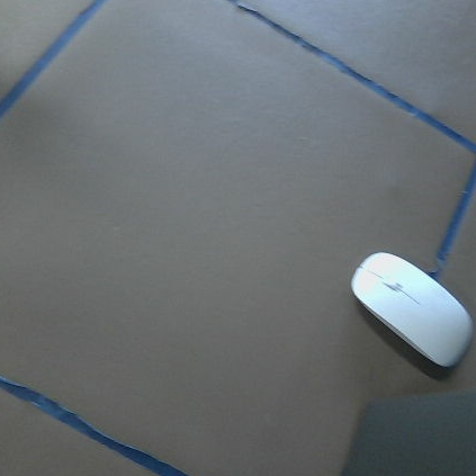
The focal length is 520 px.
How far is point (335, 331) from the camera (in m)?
0.435
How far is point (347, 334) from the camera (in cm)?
43.6
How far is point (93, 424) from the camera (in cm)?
37.5
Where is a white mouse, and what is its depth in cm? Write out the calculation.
Location: (396, 292)
Edge pixels: (363, 263), (466, 348)
Apparent size = sqrt((466 - 363)^2 + (348 - 263)^2) = 134 px
Physical size: about 11.2 cm
Depth = focal length * physical size / apparent size = 520 * 11.2 / 134 = 43.5 cm
